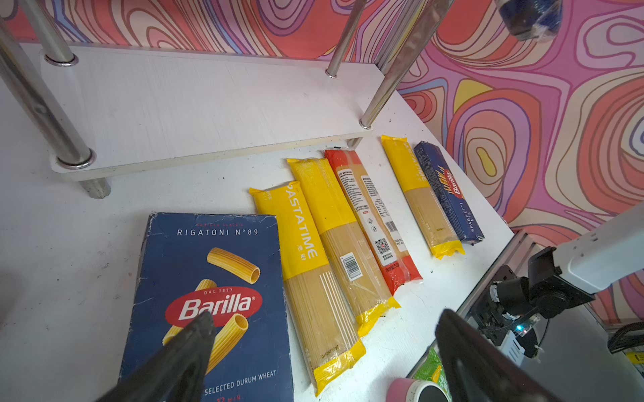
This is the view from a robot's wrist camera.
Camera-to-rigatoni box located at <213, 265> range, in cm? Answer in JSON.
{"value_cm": 24.8}

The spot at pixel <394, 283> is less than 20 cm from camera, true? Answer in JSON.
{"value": false}

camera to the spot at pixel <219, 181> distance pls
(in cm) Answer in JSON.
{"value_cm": 37.2}

